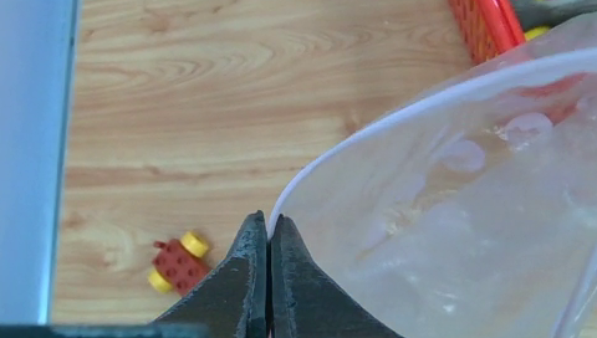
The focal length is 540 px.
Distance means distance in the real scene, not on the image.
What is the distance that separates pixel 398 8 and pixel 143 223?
34.0 cm

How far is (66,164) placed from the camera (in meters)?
0.59

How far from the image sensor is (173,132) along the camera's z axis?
568mm

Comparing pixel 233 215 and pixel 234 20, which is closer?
pixel 233 215

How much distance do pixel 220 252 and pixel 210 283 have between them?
43.9 centimetres

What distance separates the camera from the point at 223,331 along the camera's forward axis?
7.6cm

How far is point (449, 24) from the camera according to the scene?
0.53 metres

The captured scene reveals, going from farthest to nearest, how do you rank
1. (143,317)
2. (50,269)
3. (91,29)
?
(91,29)
(50,269)
(143,317)

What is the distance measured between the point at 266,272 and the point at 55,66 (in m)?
0.62

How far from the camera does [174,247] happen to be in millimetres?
508

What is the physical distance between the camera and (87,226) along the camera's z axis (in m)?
0.57

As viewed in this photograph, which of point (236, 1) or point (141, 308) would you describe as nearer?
point (141, 308)

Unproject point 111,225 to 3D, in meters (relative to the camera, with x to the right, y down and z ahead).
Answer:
(-0.198, 0.060, 0.560)

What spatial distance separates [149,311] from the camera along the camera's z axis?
52.9 cm

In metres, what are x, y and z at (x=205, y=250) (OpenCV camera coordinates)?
(-0.090, 0.078, 0.514)

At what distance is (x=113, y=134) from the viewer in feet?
1.92

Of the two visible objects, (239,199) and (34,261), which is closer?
(239,199)

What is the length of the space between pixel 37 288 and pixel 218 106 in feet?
0.92

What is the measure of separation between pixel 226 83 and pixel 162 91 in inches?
2.96

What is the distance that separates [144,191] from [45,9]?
27.6 centimetres

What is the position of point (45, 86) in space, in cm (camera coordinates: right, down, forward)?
(-30.1, -9.8, 62.3)

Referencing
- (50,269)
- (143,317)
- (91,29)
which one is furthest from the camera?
(91,29)

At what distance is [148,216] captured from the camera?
1.812ft
